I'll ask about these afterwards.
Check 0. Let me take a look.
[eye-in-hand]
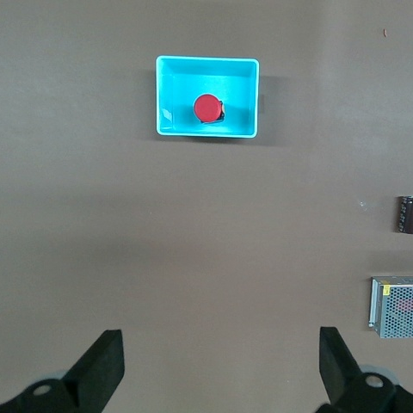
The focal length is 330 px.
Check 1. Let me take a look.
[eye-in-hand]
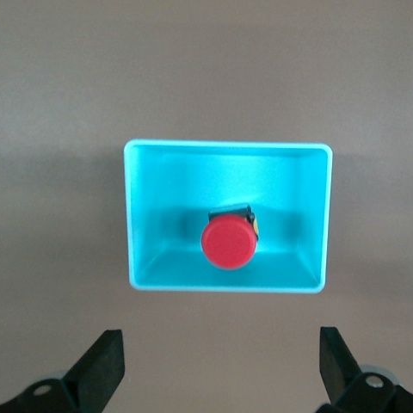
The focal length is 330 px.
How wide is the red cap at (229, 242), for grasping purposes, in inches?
1.5 inches.

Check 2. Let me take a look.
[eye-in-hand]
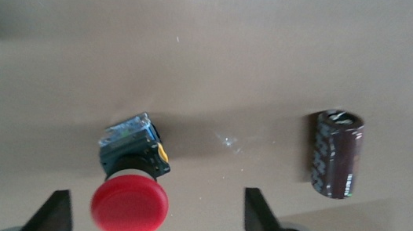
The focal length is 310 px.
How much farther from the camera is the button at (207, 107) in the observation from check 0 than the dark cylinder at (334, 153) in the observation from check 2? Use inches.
9.9 inches.

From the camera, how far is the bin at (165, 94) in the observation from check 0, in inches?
19.5 inches.

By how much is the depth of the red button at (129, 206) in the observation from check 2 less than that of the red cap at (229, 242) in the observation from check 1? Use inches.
3.3 inches.

